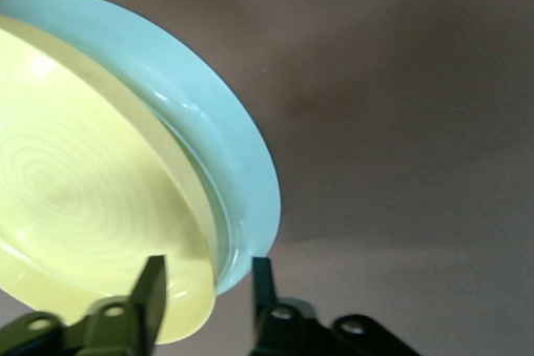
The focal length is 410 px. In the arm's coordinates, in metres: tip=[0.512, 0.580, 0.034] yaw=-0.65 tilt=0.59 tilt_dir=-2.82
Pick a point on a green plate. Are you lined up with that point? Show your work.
Green plate: at (203, 121)
Spot straight below the gripper: (218, 263)
Error right in the picture ≈ -0.014 m
Error up in the picture ≈ 0.055 m
Picture right, in the arm's axes = (cos(yaw), sin(yaw)) = (cos(-0.65), sin(-0.65)) = (0.796, -0.605)
Picture up, in the arm's axes = (-sin(yaw), cos(yaw)) = (0.605, 0.796)
Move = error right × picture right + error up × picture up = -0.014 × (0.796, -0.605) + 0.055 × (0.605, 0.796) = (0.022, 0.052) m
Goal = tip + move = (0.512, 0.580) + (0.022, 0.052) = (0.534, 0.632) m
Distance to move = √(0.022² + 0.052²) = 0.056 m
Lined up (within 0.02 m)? 0.056 ≥ 0.02, so no
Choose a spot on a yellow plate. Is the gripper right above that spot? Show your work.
Yellow plate: at (36, 184)
Spot straight below the gripper: (218, 263)
Error right in the picture ≈ -0.107 m
Error up in the picture ≈ 0.003 m
Picture right, in the arm's axes = (cos(yaw), sin(yaw)) = (cos(-0.65), sin(-0.65)) = (0.796, -0.605)
Picture up, in the arm's axes = (-sin(yaw), cos(yaw)) = (0.605, 0.796)
Move = error right × picture right + error up × picture up = -0.107 × (0.796, -0.605) + 0.003 × (0.605, 0.796) = (-0.083, 0.067) m
Goal = tip + move = (0.512, 0.580) + (-0.083, 0.067) = (0.429, 0.647) m
Distance to move = √((-0.083)² + 0.067²) = 0.107 m
Lined up (within 0.02 m)? 0.107 ≥ 0.02, so no
